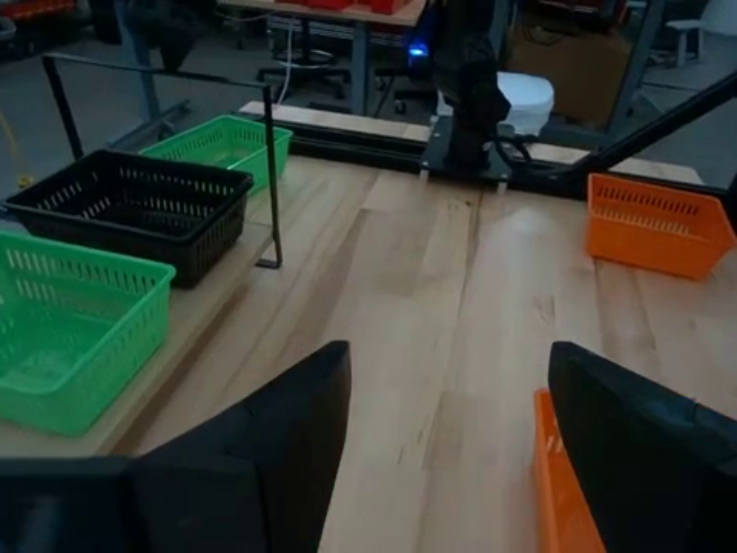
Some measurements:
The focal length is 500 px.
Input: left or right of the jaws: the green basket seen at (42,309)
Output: left
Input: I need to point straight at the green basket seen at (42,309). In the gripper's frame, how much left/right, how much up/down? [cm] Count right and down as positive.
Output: [-28.0, 8.6]
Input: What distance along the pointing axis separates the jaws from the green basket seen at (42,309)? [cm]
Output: 23.3
